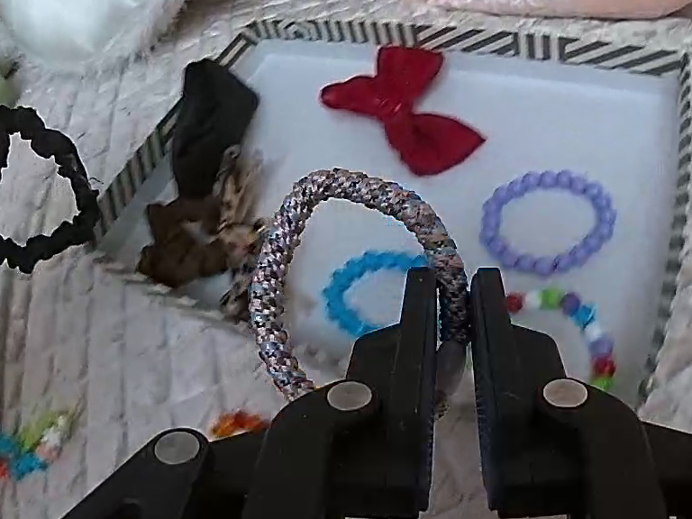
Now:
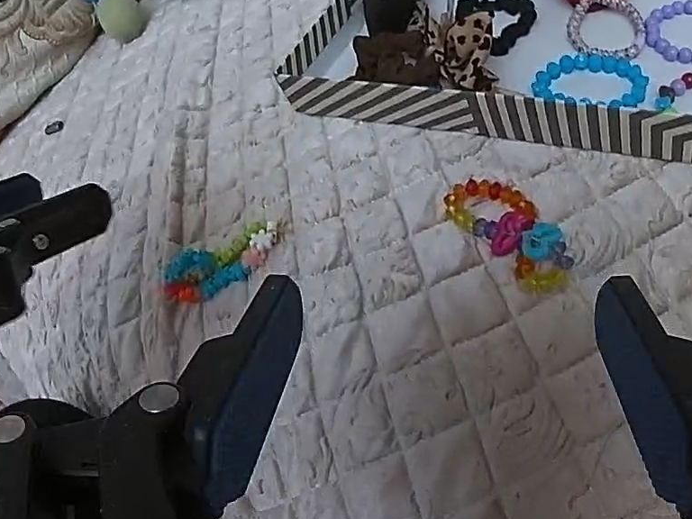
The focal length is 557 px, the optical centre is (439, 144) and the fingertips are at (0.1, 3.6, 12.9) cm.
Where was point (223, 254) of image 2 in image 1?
[27, 439]
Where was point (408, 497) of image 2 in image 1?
out of view
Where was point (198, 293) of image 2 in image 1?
[10, 471]
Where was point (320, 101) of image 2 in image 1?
[115, 274]
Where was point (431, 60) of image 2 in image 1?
[218, 246]
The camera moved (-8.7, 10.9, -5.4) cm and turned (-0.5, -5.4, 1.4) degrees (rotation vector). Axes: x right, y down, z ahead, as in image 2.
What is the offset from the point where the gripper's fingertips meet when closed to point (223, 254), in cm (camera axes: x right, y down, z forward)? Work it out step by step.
In image 1: (27, 439)
Lens distortion: too large to triangulate
Depth ≈ 29.9 cm
Right of the camera ≈ -12.4 cm
Down from the camera ≈ 6.3 cm
Offset = (right, down, depth) − fingertips = (-12.4, 6.3, 29.9) − (0.1, 3.6, 12.9) = (-12.5, 2.7, 17.0) cm
Between the fingers? no
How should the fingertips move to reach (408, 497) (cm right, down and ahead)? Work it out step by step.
In image 1: out of view, so can't triangulate
Depth ≈ 19.1 cm
Right of the camera ≈ -1.3 cm
Down from the camera ≈ 14.2 cm
Offset = (right, down, depth) − fingertips = (-1.3, 14.2, 19.1) − (0.1, 3.6, 12.9) = (-1.4, 10.6, 6.2) cm
Between the fingers? no
